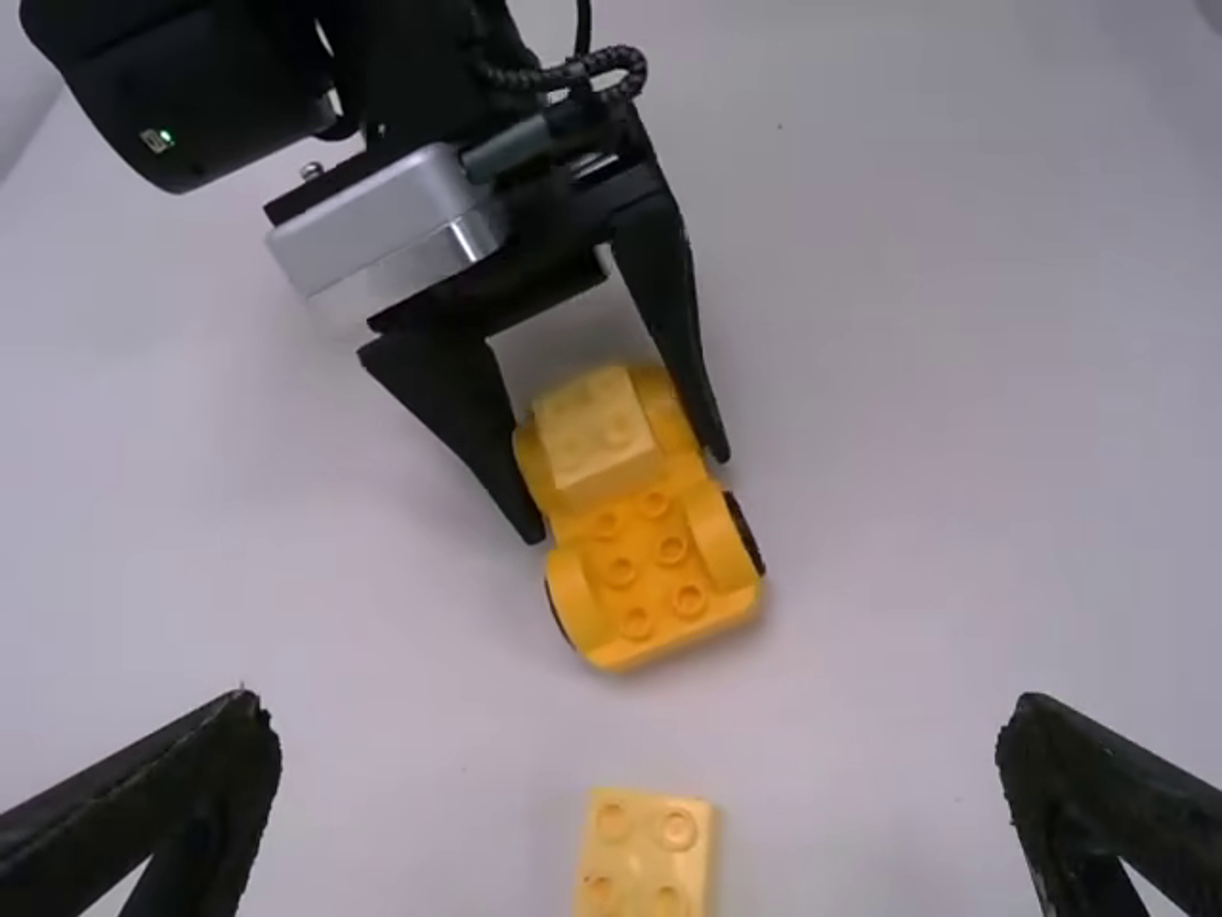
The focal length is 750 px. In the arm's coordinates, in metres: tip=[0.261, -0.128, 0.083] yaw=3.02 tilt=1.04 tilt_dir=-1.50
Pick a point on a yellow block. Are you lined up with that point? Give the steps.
Yellow block: at (646, 849)
Where the gripper would land if lowered vertically: (773, 834)
Error right in the image ≈ -0.030 m
Error up in the image ≈ -0.004 m
Image right, in the arm's axes = (cos(yaw), sin(yaw)) = (cos(3.02), sin(3.02)) = (-0.993, 0.121)
Image up, in the arm's axes = (-sin(yaw), cos(yaw)) = (-0.121, -0.993)
Move = error right × image right + error up × image up = -0.030 × (-0.993, 0.121) + (-0.004) × (-0.121, -0.993) = (0.030, 0.000) m
Goal = tip + move = (0.261, -0.128) + (0.030, 0.000) = (0.291, -0.128) m
Length of the move = √(0.030² + 0.000²) = 0.030 m
Lined up (within 0.02 m)? 0.030 ≥ 0.02, so no
